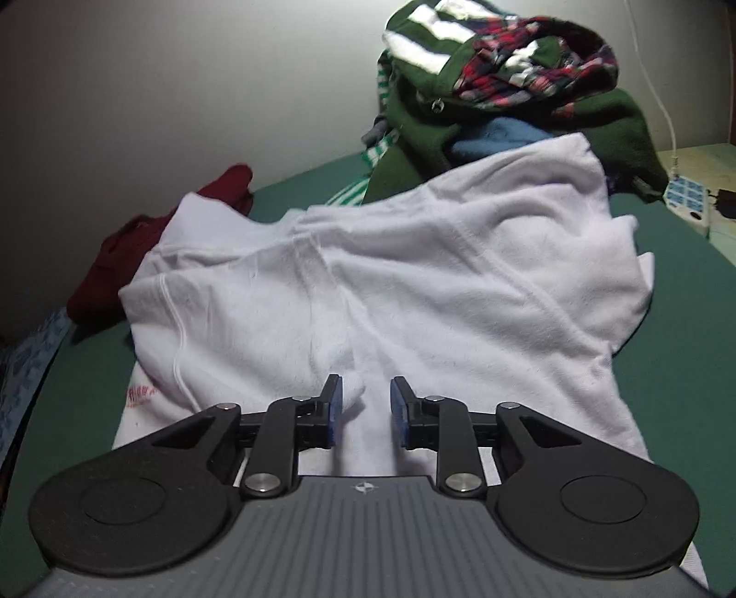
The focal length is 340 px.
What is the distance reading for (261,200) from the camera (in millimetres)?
472

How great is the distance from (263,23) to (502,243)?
45.1cm

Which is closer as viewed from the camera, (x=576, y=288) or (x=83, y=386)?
(x=576, y=288)

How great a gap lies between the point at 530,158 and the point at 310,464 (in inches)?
10.12

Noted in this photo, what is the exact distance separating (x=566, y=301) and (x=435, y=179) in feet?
0.478

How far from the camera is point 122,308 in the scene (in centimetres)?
33.4

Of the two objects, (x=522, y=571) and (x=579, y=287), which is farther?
(x=579, y=287)

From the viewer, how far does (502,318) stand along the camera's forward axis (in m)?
0.189

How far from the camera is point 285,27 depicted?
366 mm

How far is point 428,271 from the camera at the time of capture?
0.233m

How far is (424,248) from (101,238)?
1.995 ft

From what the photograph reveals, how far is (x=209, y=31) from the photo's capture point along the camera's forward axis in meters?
0.344

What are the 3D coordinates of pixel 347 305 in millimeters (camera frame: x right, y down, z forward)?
(-12, 4, 232)

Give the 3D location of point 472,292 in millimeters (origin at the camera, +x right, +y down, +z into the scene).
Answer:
(67, -4, 206)

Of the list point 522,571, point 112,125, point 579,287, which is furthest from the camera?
point 112,125

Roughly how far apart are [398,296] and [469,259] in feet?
0.181

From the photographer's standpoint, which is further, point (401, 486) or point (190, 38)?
point (190, 38)

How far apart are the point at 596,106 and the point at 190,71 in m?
0.527

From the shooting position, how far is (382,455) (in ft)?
0.519

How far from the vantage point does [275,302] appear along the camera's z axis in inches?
9.25

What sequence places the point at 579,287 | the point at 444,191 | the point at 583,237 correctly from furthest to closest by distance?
1. the point at 444,191
2. the point at 583,237
3. the point at 579,287

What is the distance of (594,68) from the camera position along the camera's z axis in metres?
0.230

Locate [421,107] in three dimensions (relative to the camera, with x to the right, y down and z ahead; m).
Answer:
(0.054, -0.183, 0.289)
